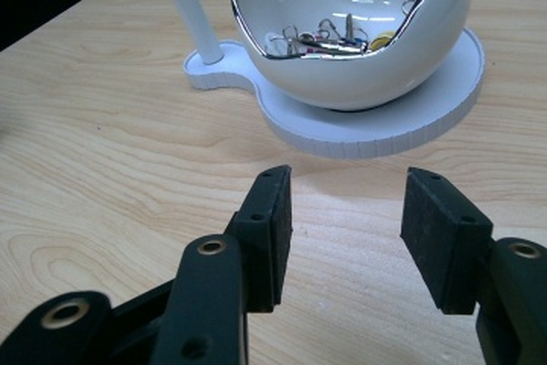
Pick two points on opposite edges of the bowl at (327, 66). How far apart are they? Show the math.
Real span ≈ 10.5 cm
Opposite edges: (249, 55), (444, 55)
Span in the image = 444 - 249 = 195 px
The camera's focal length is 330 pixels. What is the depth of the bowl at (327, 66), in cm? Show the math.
Distance from the camera = focal length * real span / span in the image = 330 * 10.5 / 195 = 17.8 cm
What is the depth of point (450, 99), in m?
0.206
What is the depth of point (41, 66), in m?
0.416
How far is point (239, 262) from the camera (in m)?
0.067
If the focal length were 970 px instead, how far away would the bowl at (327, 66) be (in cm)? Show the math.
Distance from the camera = focal length * real span / span in the image = 970 * 10.5 / 195 = 52.2 cm
